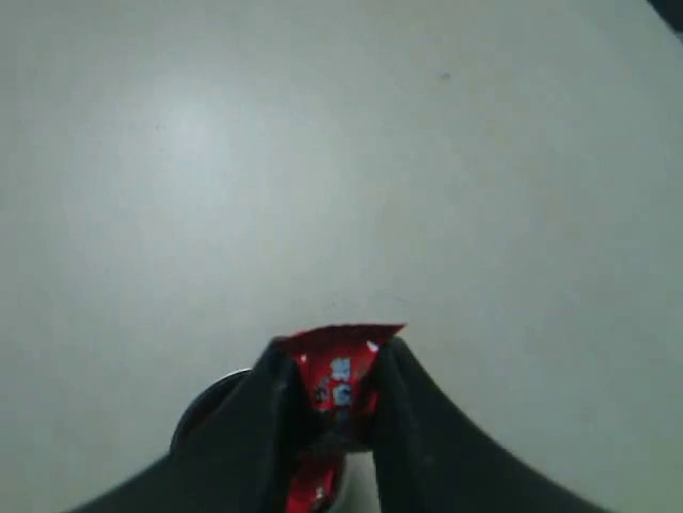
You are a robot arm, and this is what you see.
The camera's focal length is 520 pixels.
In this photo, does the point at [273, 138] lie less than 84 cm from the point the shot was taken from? yes
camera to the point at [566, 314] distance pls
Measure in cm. 30.7 cm
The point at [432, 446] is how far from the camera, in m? 0.077 m
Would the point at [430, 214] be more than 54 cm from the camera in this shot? no
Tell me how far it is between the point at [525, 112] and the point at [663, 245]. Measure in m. 0.124 m
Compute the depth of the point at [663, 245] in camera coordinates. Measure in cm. 32.9 cm
